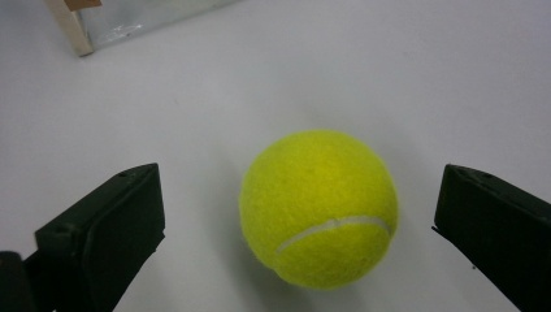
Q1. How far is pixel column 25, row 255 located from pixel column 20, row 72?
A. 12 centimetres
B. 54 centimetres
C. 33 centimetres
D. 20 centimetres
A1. A

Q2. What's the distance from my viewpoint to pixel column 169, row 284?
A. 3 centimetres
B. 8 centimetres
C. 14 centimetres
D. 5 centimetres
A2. C

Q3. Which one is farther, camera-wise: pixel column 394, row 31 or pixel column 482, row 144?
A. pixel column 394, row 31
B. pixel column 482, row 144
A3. A

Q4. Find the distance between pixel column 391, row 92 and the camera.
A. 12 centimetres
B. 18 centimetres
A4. B

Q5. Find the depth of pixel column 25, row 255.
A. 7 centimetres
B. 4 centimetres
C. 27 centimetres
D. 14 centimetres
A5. D

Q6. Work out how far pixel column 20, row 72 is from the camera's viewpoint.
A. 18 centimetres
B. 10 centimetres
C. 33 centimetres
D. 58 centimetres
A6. A

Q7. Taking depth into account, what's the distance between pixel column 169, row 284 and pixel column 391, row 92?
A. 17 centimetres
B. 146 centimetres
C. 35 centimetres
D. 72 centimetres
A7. A

